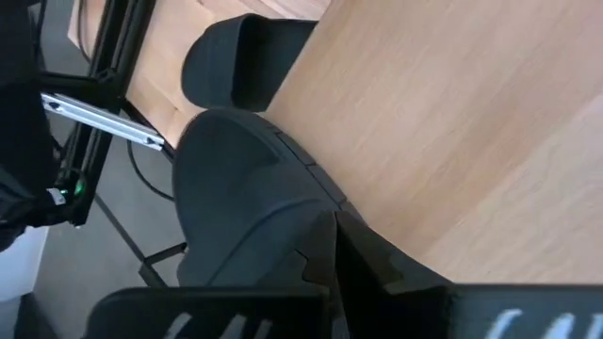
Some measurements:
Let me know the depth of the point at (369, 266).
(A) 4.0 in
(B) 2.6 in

(B) 2.6 in

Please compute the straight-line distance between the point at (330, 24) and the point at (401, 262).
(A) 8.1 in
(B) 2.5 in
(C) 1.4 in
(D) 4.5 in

(D) 4.5 in

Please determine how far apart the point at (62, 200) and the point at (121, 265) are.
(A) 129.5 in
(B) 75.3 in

(B) 75.3 in

